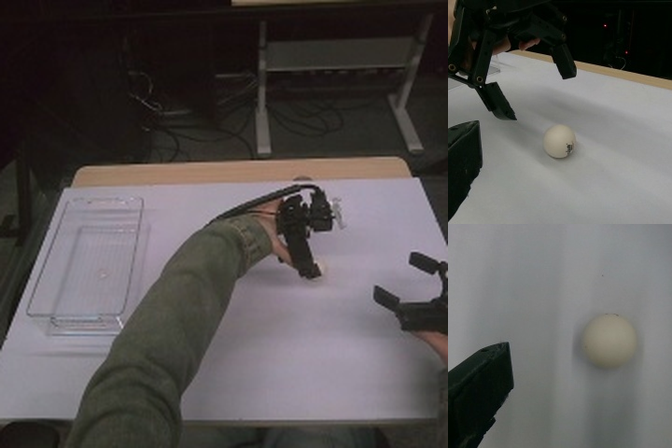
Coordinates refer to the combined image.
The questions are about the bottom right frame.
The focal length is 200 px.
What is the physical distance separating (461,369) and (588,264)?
139 mm

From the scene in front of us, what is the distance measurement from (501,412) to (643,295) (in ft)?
0.523

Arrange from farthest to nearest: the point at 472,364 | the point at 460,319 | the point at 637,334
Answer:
the point at 460,319 → the point at 637,334 → the point at 472,364

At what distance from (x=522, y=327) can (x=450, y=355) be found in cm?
7.3

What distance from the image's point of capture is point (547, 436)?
0.175 m

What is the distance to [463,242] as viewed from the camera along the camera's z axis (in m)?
0.210

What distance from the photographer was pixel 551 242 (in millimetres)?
187

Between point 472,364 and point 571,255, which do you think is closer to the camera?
point 472,364

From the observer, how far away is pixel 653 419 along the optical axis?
15.3 centimetres

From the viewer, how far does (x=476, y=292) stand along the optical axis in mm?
202

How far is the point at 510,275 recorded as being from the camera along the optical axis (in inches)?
7.67

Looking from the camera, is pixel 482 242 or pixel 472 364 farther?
pixel 482 242

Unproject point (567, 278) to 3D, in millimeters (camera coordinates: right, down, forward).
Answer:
(7, -51, 181)

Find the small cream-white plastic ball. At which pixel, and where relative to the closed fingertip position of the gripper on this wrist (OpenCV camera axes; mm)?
(609, 340), offset (5, -5, 19)

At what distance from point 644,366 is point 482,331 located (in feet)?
0.484

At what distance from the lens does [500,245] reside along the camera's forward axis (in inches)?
7.86

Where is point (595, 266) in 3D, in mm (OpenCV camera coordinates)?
(31, -61, 175)

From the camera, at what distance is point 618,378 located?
0.163 metres
